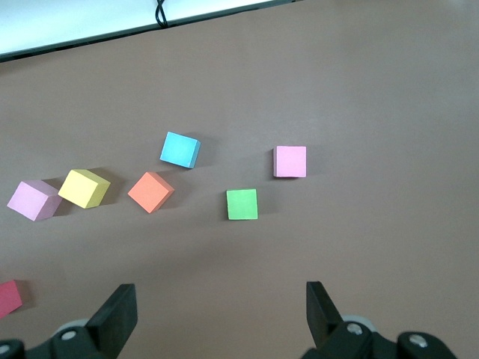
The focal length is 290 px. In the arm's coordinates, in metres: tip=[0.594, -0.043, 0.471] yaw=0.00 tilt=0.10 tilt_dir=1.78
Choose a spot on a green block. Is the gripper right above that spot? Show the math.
Green block: pixel (242, 201)
Where the gripper would land: (238, 206)
Gap right in the picture ≈ 0.008 m
Gap up in the picture ≈ 0.009 m
Picture right, in the arm's axes = (cos(yaw), sin(yaw)) = (cos(0.00), sin(0.00)) = (1.000, 0.000)
Picture up, in the arm's axes = (-sin(yaw), cos(yaw)) = (0.000, 1.000)
Move = gap right × picture right + gap up × picture up = 0.008 × (1.000, 0.000) + 0.009 × (0.000, 1.000) = (0.008, 0.009) m
Target = tip + move = (0.594, -0.043) + (0.008, 0.009) = (0.602, -0.034) m
Distance to move = √(0.008² + 0.009²) = 0.012 m
Lined up (within 0.02 m)? 0.012 < 0.02, so yes
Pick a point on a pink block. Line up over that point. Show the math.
Pink block: pixel (290, 157)
Where the gripper would land: (238, 206)
Gap right in the picture ≈ 0.105 m
Gap up in the picture ≈ 0.096 m
Picture right, in the arm's axes = (cos(yaw), sin(yaw)) = (cos(0.00), sin(0.00)) = (1.000, 0.000)
Picture up, in the arm's axes = (-sin(yaw), cos(yaw)) = (0.000, 1.000)
Move = gap right × picture right + gap up × picture up = 0.105 × (1.000, 0.000) + 0.096 × (0.000, 1.000) = (0.105, 0.096) m
Target = tip + move = (0.594, -0.043) + (0.105, 0.096) = (0.699, 0.053) m
Distance to move = √(0.105² + 0.096²) = 0.142 m
Already lined up (within 0.02 m)? 0.142 ≥ 0.02, so no
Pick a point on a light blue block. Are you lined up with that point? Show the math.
Light blue block: pixel (180, 149)
Where the gripper would land: (238, 206)
Gap right in the picture ≈ -0.113 m
Gap up in the picture ≈ 0.114 m
Picture right, in the arm's axes = (cos(yaw), sin(yaw)) = (cos(0.00), sin(0.00)) = (1.000, 0.000)
Picture up, in the arm's axes = (-sin(yaw), cos(yaw)) = (0.000, 1.000)
Move = gap right × picture right + gap up × picture up = -0.113 × (1.000, 0.000) + 0.114 × (0.000, 1.000) = (-0.113, 0.114) m
Target = tip + move = (0.594, -0.043) + (-0.113, 0.114) = (0.481, 0.071) m
Distance to move = √((-0.113)² + 0.114²) = 0.161 m
Lined up (within 0.02 m)? 0.161 ≥ 0.02, so no
